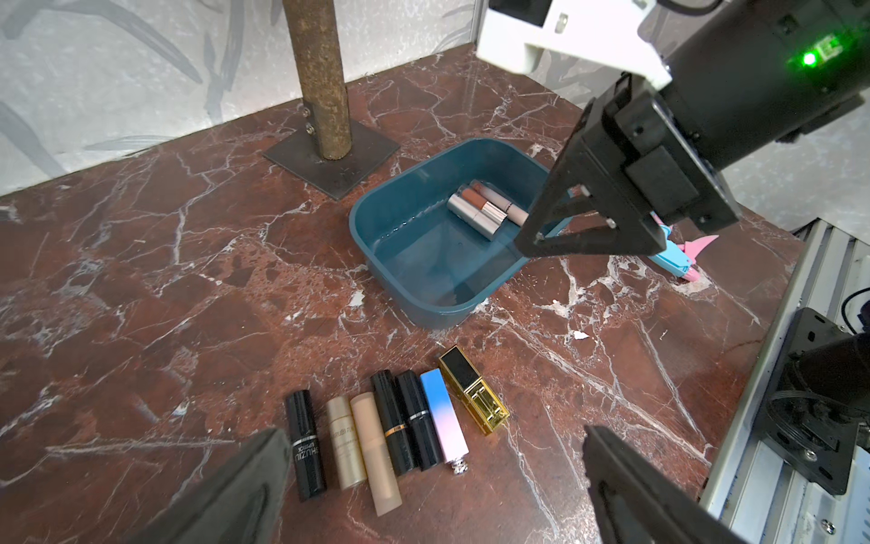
Operator: For reaching the dark metal plate at (333, 176), does the dark teal storage box at (436, 265) go up or down in the picture?
Robot: up
Operator: To close up the space between the gripper and the dark metal plate at (333, 176), which way should the gripper move sideways?
Robot: left
Operator: would the gripper's fingertips end up short of the dark teal storage box at (436, 265) after going 0.13 metres forward? Yes or no?
Robot: yes
